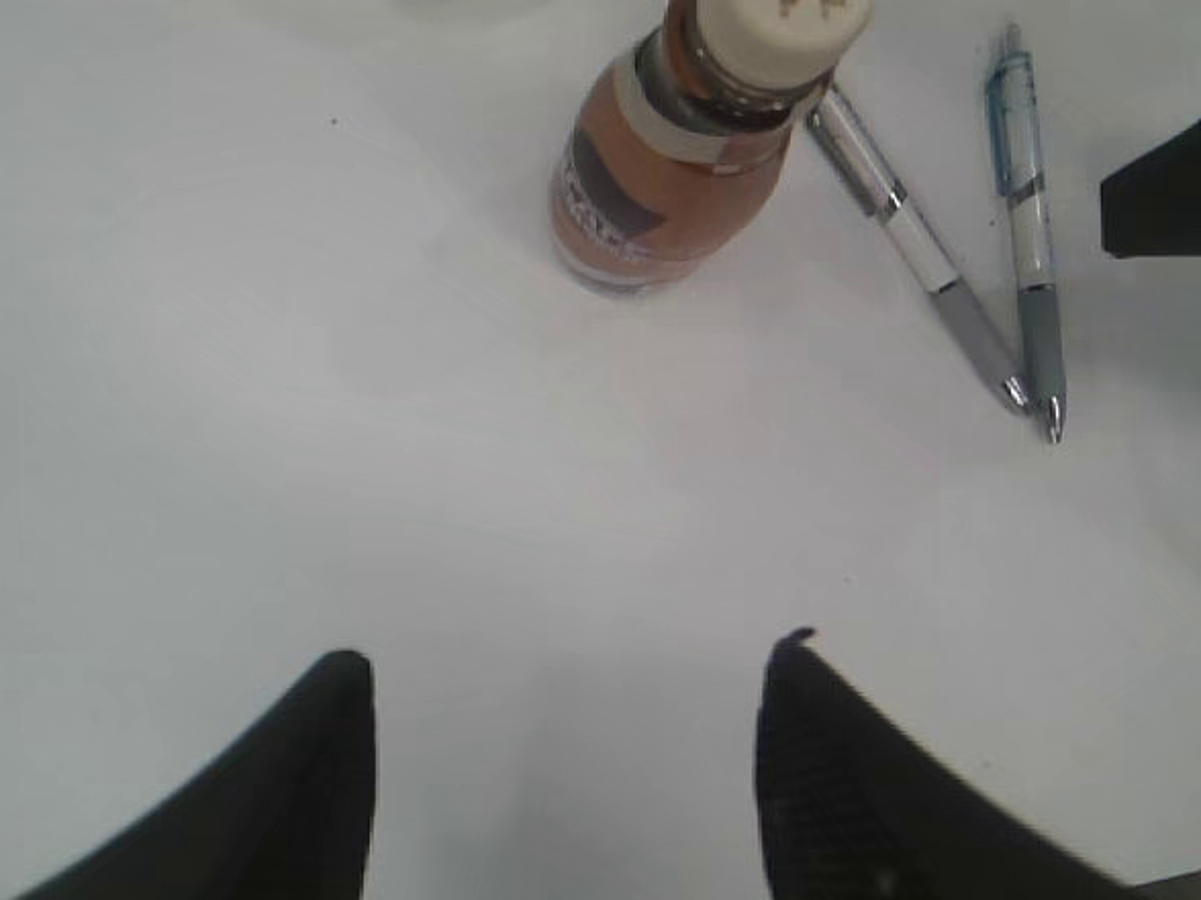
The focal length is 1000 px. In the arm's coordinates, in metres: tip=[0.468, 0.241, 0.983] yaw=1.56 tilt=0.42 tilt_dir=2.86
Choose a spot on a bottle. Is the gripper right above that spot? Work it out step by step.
Bottle: pixel (673, 162)
Spot straight below the gripper: (479, 571)
Gap right in the image ≈ 0.040 m
Gap up in the image ≈ 0.107 m
Image right, in the arm's axes = (cos(yaw), sin(yaw)) = (cos(1.56), sin(1.56)) = (0.011, 1.000)
Image up, in the arm's axes = (-sin(yaw), cos(yaw)) = (-1.000, 0.011)
Move = gap right × image right + gap up × image up = 0.040 × (0.011, 1.000) + 0.107 × (-1.000, 0.011) = (-0.107, 0.041) m
Target = tip + move = (0.468, 0.241) + (-0.107, 0.041) = (0.361, 0.282) m
Distance to move = √((-0.107)² + 0.041²) = 0.115 m
Lined up (within 0.02 m)? 0.115 ≥ 0.02, so no
